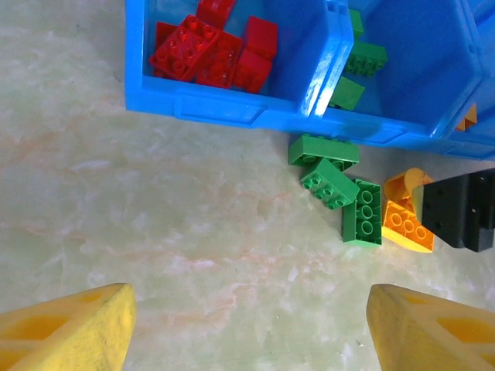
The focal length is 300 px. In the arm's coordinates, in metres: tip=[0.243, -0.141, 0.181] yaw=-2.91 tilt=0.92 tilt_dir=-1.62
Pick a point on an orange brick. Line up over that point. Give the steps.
Orange brick: at (402, 228)
Going straight down, the gripper lands at: (179, 290)
Offset right in the image ≈ 0.217 m
Offset up in the image ≈ 0.066 m
Image right, in the arm's axes = (cos(yaw), sin(yaw)) = (cos(-2.91), sin(-2.91)) = (-0.973, -0.230)
Image up, in the arm's axes = (-sin(yaw), cos(yaw)) = (0.230, -0.973)
Move = offset right * image right + offset up * image up = 0.217 * (-0.973, -0.230) + 0.066 * (0.230, -0.973) = (-0.196, -0.114) m
Goal = tip + move = (0.243, -0.141) + (-0.196, -0.114) = (0.047, -0.255) m
Distance to move = sqrt((-0.196)^2 + (-0.114)^2) = 0.227 m
Lined up before moving (within 0.02 m)? 0.227 >= 0.02, so no
